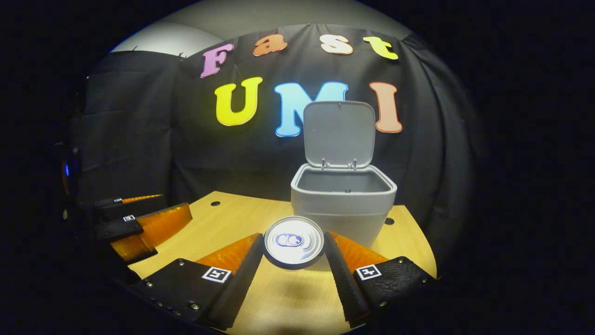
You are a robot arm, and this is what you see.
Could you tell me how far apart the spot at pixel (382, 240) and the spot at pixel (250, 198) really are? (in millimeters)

638

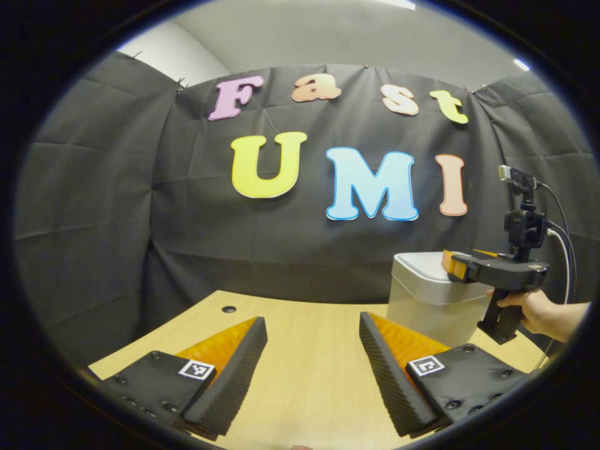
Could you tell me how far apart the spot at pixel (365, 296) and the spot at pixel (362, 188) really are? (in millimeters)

518

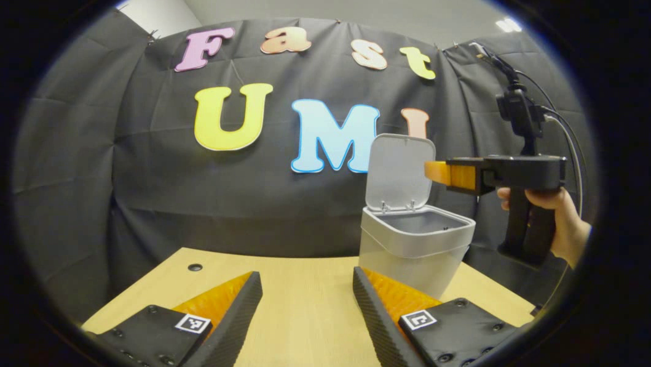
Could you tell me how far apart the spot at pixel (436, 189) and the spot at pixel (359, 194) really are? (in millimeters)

431

